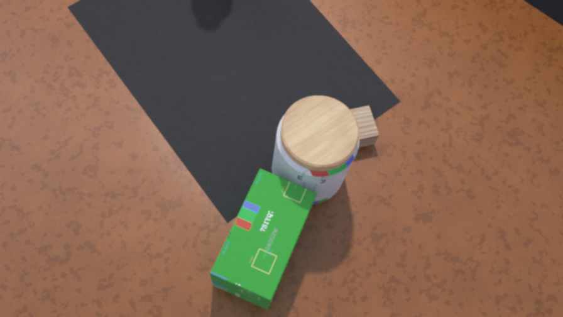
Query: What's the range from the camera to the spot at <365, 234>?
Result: About 67.9 cm.
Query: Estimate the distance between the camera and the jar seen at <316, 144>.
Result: About 58.4 cm.
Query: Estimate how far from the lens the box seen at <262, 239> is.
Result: About 59.5 cm.
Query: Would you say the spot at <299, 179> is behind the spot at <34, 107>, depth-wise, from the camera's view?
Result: No.
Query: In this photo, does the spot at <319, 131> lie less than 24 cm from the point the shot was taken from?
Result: No.
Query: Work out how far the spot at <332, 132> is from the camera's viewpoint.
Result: About 59.0 cm.
